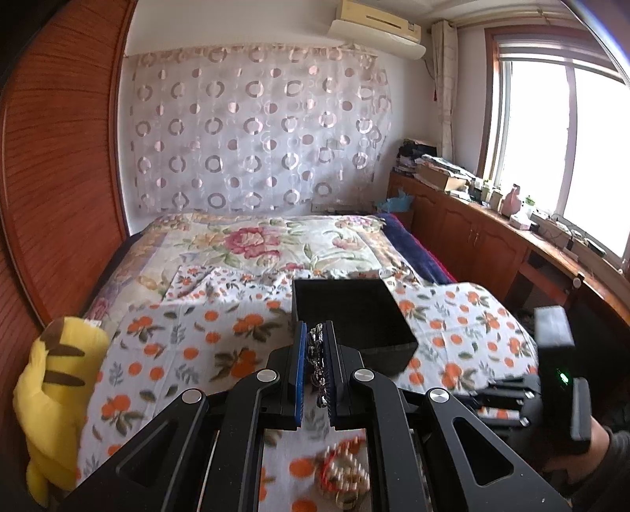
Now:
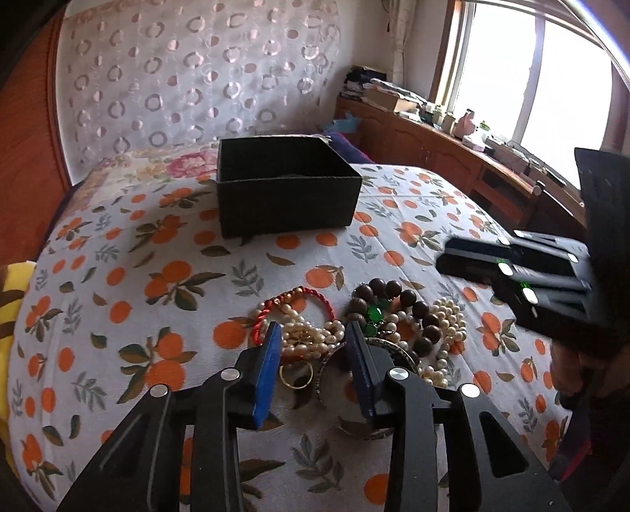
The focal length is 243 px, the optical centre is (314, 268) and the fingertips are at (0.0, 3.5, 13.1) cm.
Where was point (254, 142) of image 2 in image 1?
[325, 284]
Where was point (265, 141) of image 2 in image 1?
[335, 283]
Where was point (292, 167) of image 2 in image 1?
[358, 306]
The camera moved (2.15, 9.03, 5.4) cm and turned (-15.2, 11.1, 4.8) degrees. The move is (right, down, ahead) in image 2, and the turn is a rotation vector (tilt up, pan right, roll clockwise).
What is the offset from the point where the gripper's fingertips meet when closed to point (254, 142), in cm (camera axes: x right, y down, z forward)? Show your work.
In image 1: (325, 284)
Lens distortion: too large to triangulate
Depth ≈ 26.0 cm
Right of the camera ≈ -7.3 cm
Down from the camera ≈ -15.2 cm
Offset = (right, down, depth) - fingertips = (-7.3, -15.2, 26.0) - (0.0, 3.5, 13.1) = (-7.3, -18.7, 12.9) cm
Between the fingers? no
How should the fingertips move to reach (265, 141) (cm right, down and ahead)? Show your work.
In image 1: (335, 283)
Lens distortion: too large to triangulate
Depth ≈ 26.3 cm
Right of the camera ≈ -6.0 cm
Down from the camera ≈ -15.5 cm
Offset = (right, down, depth) - fingertips = (-6.0, -15.5, 26.3) - (0.0, 3.5, 13.1) = (-6.0, -19.0, 13.2) cm
Between the fingers? no
